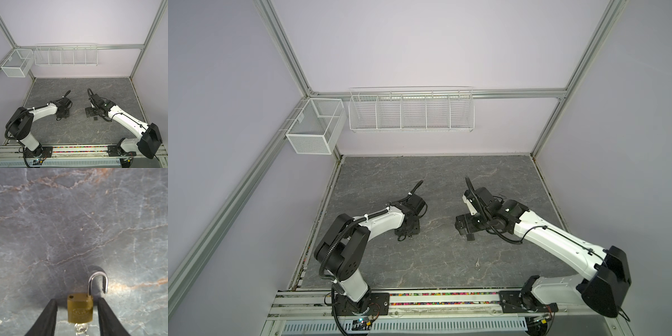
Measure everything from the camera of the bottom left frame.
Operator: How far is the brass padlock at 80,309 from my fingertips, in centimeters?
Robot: 0.7cm.
